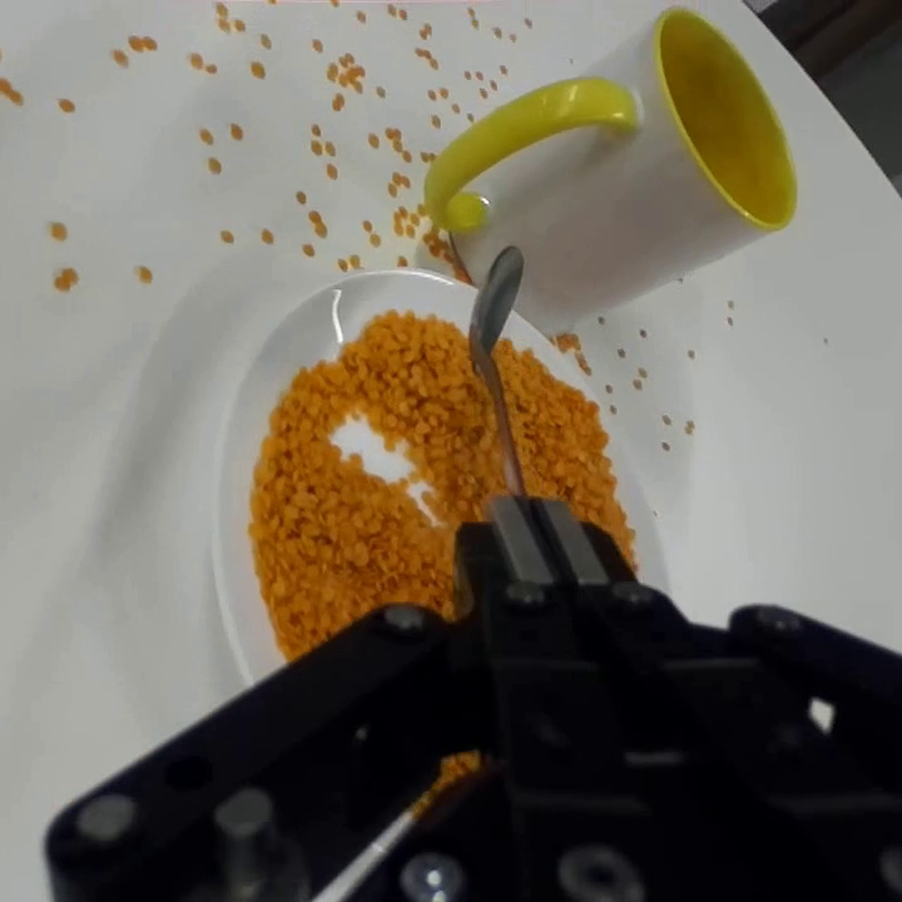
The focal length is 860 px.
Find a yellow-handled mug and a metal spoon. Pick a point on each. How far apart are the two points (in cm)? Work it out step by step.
Yellow-handled mug: pixel (604, 218), depth ≈ 28.4 cm
Metal spoon: pixel (496, 300), depth ≈ 24.7 cm
Gap across the image ≈ 5.3 cm
Depth gap = 28.4 − 24.7 = 3.7 cm
Total distance = √(gap across the image² + depth gap²) = √(5.3² + 3.7²) = 6.5 cm
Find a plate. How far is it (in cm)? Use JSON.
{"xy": [232, 538], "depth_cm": 21.6}
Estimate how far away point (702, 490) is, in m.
0.384
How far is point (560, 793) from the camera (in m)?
0.080
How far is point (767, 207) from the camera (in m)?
0.299
